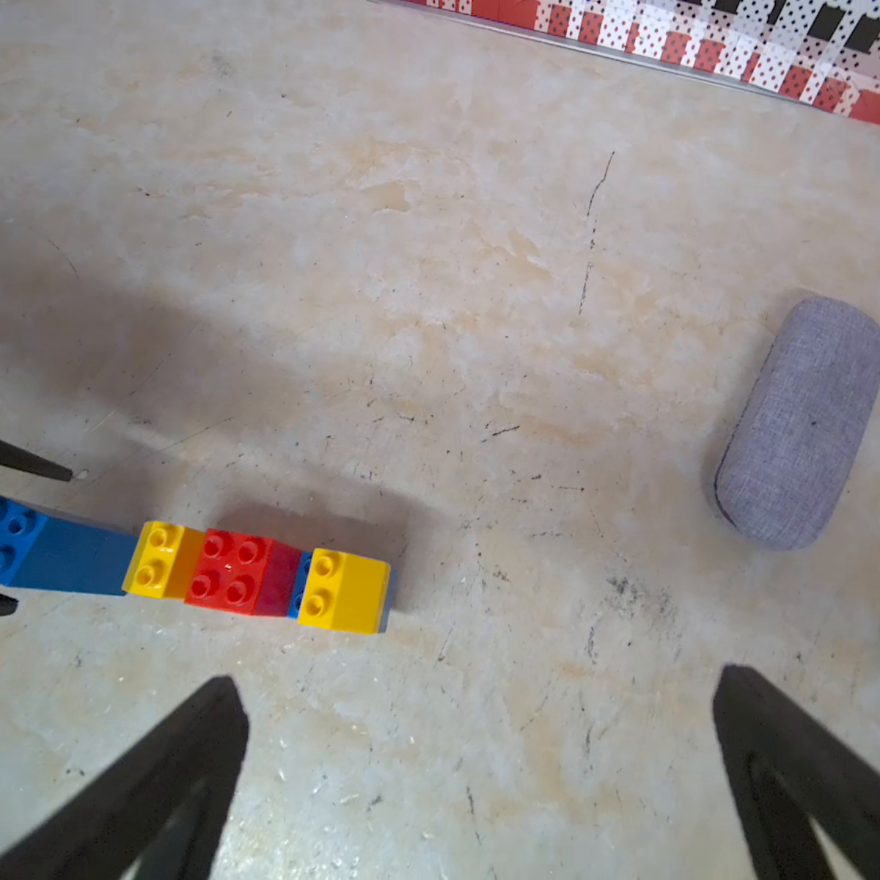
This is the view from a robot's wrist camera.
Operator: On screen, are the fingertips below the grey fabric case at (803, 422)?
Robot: yes
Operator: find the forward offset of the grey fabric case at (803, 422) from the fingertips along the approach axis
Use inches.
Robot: 7.7
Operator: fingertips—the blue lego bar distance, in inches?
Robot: 9.7
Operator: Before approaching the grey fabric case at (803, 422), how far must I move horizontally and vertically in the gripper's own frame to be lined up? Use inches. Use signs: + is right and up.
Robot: [7.3, -1.4]
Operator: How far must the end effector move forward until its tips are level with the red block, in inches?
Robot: 4.3
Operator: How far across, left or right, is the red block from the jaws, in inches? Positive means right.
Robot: -4.0
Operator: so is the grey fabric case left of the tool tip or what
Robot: no
